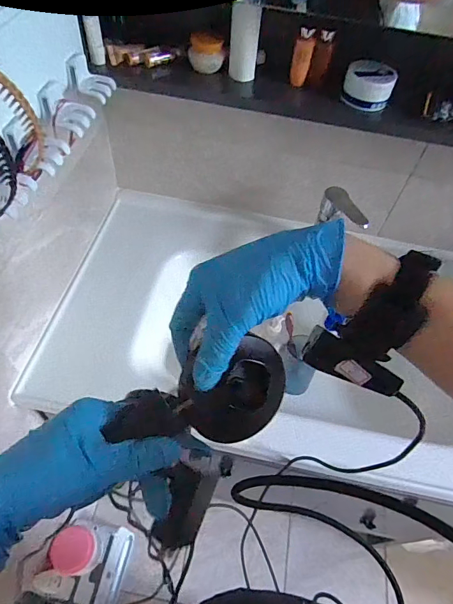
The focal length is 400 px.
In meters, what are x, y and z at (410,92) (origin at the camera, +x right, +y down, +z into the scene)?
(0.258, -0.292, 0.555)

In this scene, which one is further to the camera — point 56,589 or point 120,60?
point 56,589

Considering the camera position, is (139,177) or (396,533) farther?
(396,533)

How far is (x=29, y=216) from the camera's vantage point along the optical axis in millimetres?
586

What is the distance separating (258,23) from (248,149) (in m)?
0.249

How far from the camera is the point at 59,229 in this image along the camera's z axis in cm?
69.2

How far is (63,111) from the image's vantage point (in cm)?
45.6

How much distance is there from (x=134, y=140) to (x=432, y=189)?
601 mm

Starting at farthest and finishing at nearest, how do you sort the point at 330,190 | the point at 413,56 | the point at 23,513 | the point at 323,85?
1. the point at 330,190
2. the point at 323,85
3. the point at 413,56
4. the point at 23,513

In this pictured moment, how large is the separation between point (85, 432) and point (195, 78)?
1.823ft

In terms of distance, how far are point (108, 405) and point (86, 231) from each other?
596 millimetres

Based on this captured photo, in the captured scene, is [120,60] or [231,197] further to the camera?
[231,197]

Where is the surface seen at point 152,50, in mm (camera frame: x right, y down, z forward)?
(-110, -376, 595)

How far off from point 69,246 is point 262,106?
0.423 m

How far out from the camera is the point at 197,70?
592 mm

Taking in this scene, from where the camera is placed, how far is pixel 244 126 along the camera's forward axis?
74.6cm

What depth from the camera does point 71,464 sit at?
260 mm

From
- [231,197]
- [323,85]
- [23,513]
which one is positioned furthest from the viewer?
[231,197]

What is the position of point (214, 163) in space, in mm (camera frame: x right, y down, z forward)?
(-24, -284, 816)

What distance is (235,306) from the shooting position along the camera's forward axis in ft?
0.866

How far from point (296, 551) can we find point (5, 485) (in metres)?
1.201

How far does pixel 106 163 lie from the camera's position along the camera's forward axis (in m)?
0.841

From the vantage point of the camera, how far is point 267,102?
0.620m
